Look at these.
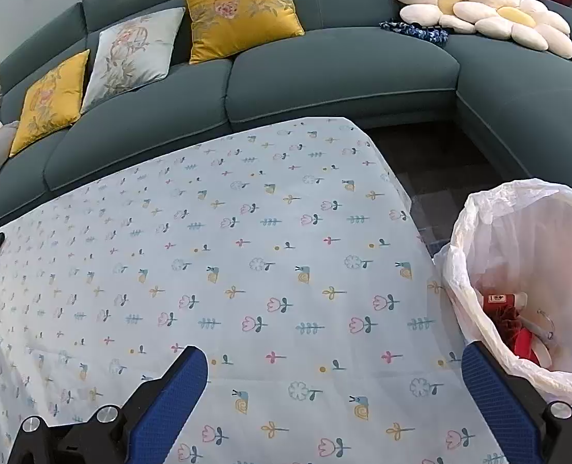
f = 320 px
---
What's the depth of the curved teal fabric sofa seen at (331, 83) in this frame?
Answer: approximately 0.802 meters
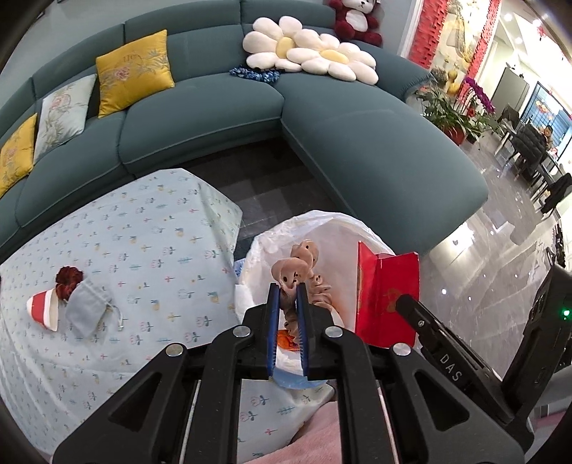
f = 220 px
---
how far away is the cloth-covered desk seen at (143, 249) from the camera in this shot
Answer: approximately 0.328 meters
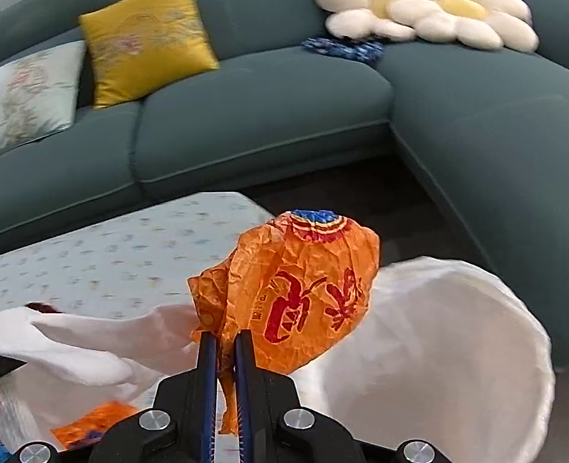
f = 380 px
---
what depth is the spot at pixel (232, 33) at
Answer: approximately 1.237 meters
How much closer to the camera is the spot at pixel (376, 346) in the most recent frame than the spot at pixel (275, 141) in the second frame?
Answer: 0.774 meters
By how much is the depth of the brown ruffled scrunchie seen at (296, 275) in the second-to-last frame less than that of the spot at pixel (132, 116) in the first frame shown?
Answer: 0.738 meters
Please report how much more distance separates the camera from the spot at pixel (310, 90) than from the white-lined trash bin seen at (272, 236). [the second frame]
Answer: approximately 0.469 meters
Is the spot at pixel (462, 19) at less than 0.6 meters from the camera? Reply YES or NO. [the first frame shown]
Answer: NO
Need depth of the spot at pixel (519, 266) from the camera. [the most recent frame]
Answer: approximately 0.531 meters
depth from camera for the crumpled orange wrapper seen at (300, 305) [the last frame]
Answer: approximately 0.146 meters
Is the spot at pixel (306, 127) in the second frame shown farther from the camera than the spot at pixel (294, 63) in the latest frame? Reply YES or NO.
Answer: NO
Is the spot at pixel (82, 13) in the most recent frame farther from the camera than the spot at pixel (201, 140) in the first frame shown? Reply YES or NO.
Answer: YES
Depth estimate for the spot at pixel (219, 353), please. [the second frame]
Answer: approximately 0.066 meters
